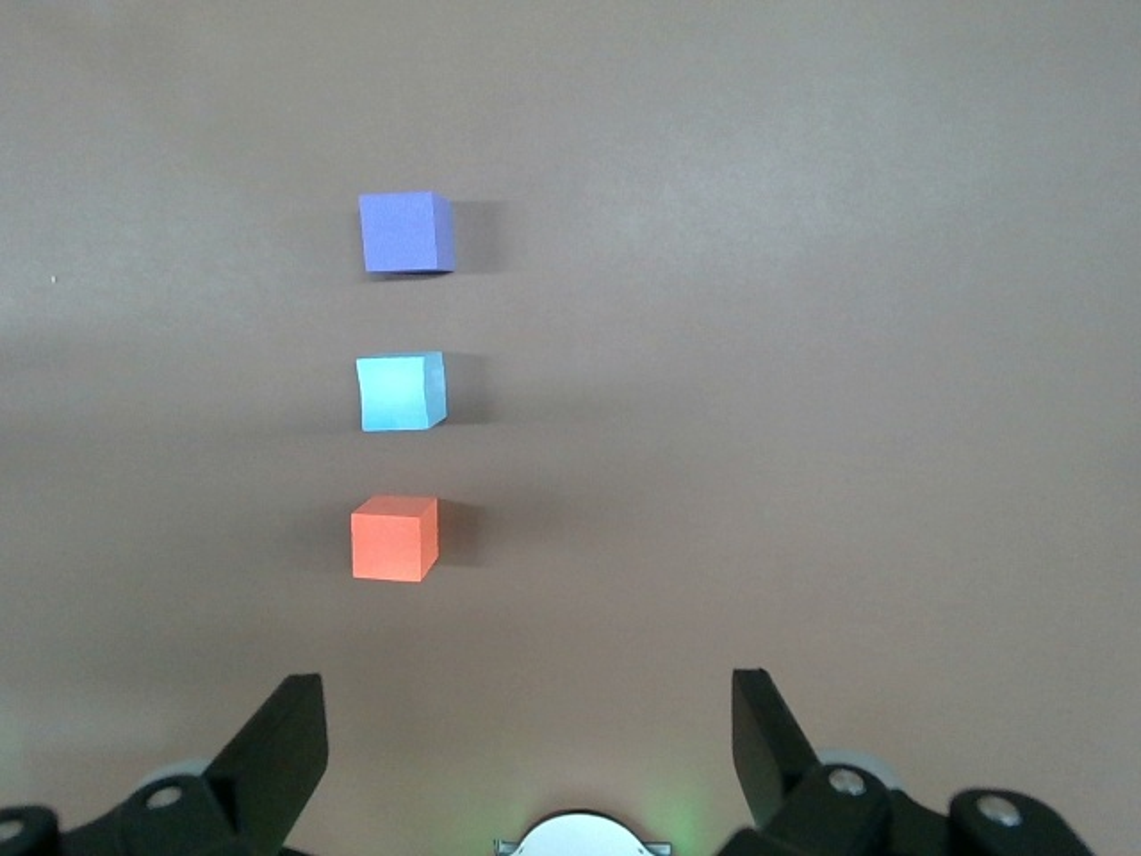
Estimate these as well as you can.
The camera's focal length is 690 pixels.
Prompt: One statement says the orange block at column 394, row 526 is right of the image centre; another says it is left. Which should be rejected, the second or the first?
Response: the first

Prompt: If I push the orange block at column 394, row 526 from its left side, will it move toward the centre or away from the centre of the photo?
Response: toward the centre

